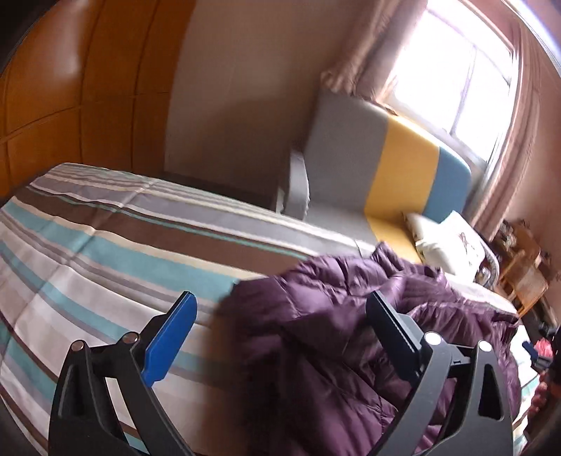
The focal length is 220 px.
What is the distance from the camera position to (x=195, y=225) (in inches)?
12.42

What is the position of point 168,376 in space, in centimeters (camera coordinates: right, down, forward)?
(-9.5, 12.1, 13.7)

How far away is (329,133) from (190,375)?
984 mm

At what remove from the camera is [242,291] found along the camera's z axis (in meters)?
0.199

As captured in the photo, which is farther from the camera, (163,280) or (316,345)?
(163,280)

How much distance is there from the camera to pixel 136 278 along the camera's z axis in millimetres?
207

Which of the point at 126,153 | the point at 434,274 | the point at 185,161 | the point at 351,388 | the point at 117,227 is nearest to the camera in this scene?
the point at 351,388

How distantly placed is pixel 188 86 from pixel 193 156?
0.495 meters

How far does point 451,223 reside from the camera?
78.2cm

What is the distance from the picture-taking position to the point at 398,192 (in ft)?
3.202

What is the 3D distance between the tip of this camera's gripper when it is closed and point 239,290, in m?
0.083

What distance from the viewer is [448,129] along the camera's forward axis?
1034mm

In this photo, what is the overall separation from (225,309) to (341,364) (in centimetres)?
13.4

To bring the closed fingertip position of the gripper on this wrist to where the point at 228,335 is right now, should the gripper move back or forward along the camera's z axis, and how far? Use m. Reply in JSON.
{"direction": "forward", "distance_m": 0.060}

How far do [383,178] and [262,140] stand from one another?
0.714 m

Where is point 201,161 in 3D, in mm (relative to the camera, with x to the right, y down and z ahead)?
(-519, -495, 1312)

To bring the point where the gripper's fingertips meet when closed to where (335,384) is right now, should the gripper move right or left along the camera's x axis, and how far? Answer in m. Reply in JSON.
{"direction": "right", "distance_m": 0.038}

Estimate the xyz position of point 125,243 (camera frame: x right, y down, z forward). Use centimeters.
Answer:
(-21.3, 1.0, 24.3)

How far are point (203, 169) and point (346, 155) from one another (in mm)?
926

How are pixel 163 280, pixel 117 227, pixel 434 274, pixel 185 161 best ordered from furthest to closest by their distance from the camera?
pixel 185 161, pixel 434 274, pixel 117 227, pixel 163 280

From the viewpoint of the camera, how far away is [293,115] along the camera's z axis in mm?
1084

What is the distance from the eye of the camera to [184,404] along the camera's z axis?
0.120 m

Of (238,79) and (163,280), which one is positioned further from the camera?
(238,79)

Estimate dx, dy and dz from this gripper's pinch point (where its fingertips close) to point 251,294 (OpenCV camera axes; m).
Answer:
(-0.026, 0.019, 0.061)

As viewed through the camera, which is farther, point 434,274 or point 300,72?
point 300,72

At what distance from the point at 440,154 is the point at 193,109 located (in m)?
1.504

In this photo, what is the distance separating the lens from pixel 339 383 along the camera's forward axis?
0.117m
